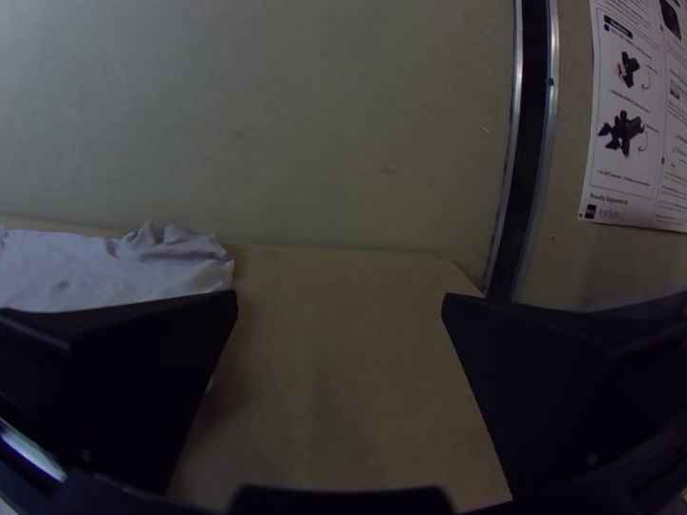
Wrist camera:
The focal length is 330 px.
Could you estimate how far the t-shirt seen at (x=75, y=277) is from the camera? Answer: 33.2 centimeters, roughly.
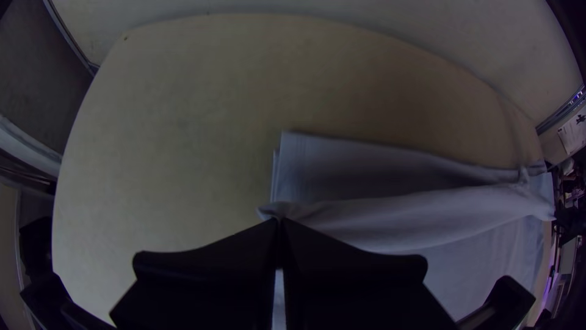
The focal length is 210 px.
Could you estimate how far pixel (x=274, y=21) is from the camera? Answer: 24.4 centimeters, roughly.
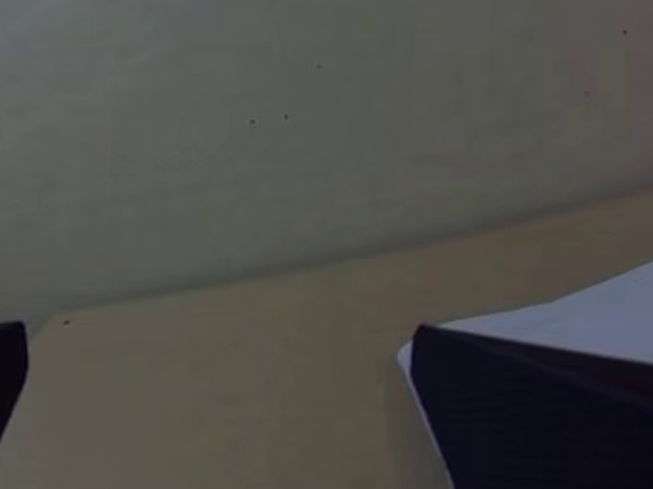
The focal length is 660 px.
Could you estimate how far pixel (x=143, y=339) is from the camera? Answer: 44.6 centimeters, roughly.
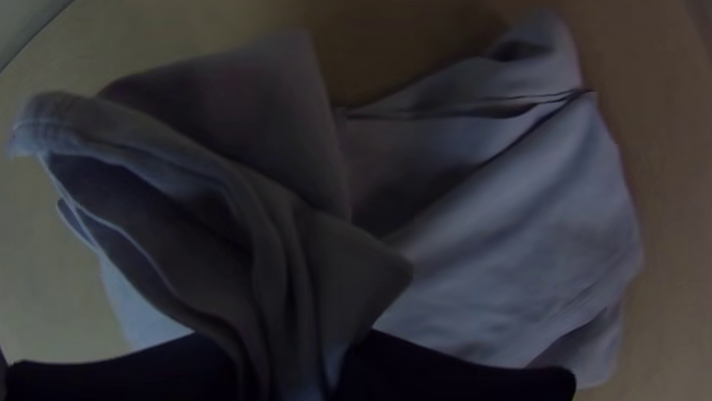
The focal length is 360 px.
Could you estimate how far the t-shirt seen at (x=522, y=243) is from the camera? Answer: 18.5 centimeters, roughly.
